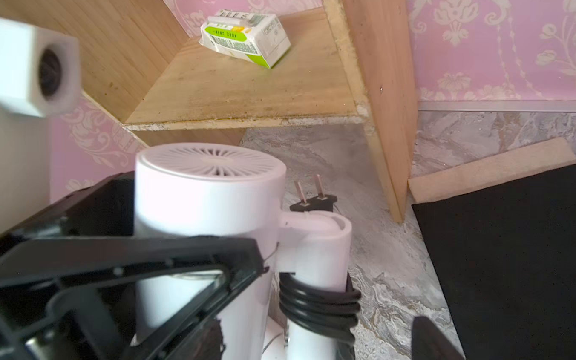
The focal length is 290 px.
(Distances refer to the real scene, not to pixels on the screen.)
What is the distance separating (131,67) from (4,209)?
0.40 m

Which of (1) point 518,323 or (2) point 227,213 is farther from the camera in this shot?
(1) point 518,323

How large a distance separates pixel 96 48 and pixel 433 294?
1.791ft

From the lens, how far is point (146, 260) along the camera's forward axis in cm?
10.1

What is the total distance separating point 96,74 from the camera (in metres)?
0.42

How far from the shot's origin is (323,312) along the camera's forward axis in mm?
147

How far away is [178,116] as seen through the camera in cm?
40.0

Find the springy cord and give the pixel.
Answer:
(318, 305)

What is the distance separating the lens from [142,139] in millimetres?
485

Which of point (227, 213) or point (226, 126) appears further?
point (226, 126)

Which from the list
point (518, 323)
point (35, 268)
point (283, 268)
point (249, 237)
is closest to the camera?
point (35, 268)

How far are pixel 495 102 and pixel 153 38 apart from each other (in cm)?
57.1

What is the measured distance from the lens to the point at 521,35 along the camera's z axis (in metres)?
0.36

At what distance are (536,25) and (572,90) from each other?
0.13 m

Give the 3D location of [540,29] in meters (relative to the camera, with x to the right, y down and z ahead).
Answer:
(0.335, -0.186, 0.346)

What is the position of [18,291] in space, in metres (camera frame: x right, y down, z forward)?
(-0.076, 0.029, 0.089)

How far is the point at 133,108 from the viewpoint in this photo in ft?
1.54

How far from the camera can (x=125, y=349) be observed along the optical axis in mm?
112
